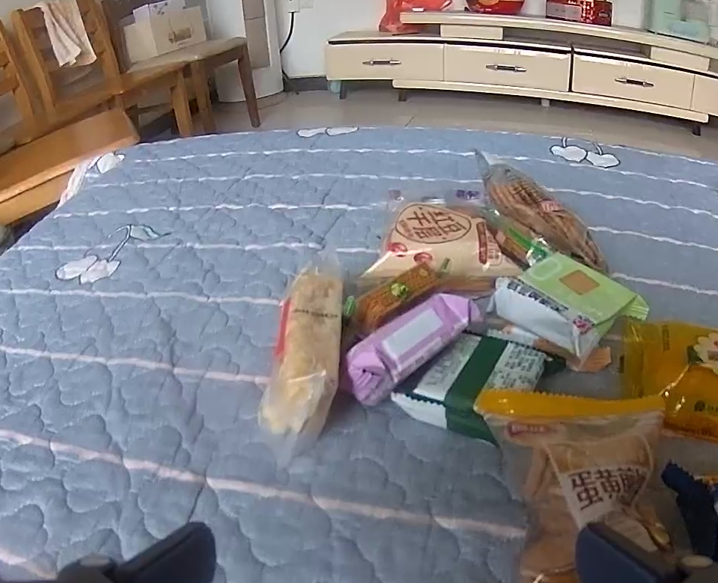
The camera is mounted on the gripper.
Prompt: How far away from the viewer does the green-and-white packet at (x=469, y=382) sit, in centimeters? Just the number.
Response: 23.4

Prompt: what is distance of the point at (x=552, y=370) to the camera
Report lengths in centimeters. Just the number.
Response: 25.0

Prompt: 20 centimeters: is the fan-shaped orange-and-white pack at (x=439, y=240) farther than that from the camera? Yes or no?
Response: yes

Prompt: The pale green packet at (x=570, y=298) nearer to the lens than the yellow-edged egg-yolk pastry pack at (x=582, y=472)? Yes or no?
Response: no

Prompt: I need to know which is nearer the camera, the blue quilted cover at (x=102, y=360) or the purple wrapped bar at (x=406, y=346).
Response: purple wrapped bar

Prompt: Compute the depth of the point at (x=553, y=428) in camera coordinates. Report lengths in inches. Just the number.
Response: 7.4

